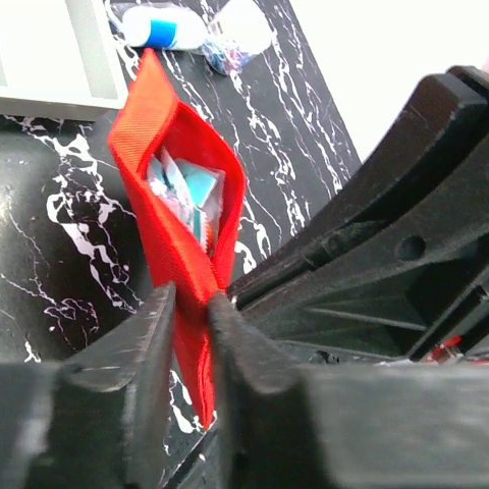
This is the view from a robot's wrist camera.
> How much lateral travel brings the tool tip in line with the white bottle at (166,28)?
left 2.5 cm
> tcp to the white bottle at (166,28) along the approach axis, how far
29.4 cm
